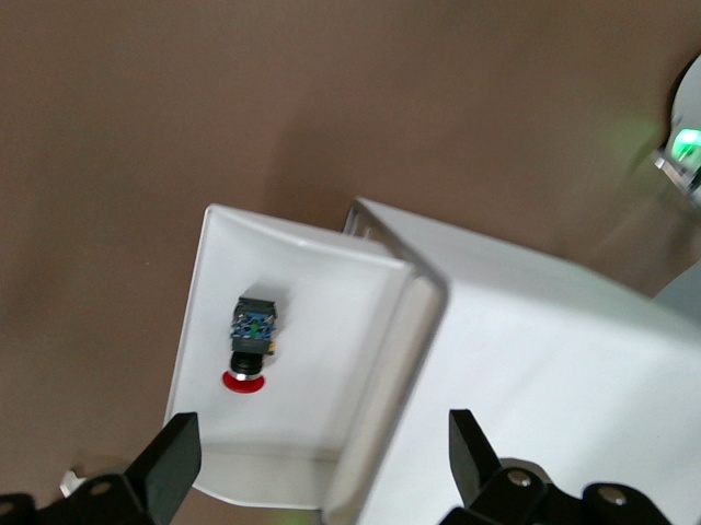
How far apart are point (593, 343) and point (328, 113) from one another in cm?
34.9

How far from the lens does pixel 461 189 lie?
548 mm

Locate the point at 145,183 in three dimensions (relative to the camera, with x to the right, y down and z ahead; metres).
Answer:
(-0.227, -0.088, 0.460)

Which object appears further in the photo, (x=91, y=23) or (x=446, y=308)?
(x=91, y=23)

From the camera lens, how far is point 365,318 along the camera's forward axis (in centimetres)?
39.8

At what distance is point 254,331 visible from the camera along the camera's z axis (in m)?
0.354

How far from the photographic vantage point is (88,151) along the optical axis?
436 mm

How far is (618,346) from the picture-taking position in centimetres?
31.7

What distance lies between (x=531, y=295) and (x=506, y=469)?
0.217m

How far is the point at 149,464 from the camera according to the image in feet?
0.377

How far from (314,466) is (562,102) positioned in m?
0.529

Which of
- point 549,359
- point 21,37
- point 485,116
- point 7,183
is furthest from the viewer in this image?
point 485,116

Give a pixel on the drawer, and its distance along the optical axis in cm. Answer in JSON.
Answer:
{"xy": [308, 284], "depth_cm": 36.9}

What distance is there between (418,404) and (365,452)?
80 millimetres

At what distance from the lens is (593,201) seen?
0.601 meters

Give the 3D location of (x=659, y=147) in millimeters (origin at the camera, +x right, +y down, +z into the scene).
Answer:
(432, -165, 591)

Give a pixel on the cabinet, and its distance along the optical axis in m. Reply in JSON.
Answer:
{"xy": [547, 361], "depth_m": 0.305}

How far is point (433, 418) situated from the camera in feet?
0.991

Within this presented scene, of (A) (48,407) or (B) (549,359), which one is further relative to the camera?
(A) (48,407)
